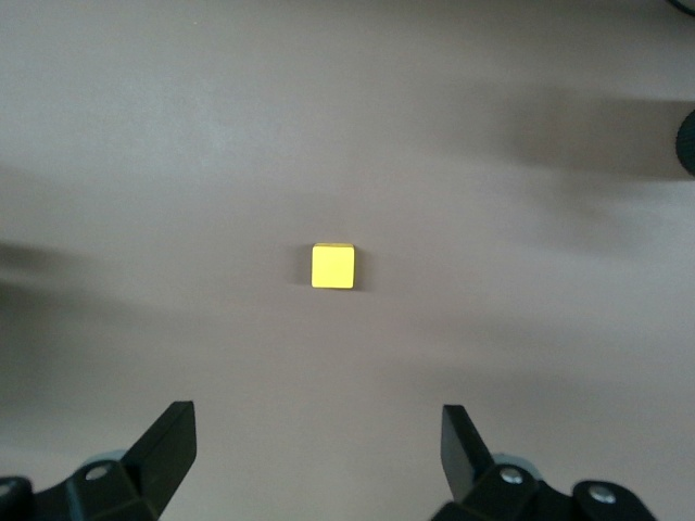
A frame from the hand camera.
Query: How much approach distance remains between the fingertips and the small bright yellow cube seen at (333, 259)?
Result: 33.6 centimeters.
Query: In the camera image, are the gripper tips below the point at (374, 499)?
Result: No.
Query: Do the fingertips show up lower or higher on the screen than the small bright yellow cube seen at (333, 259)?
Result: Lower.
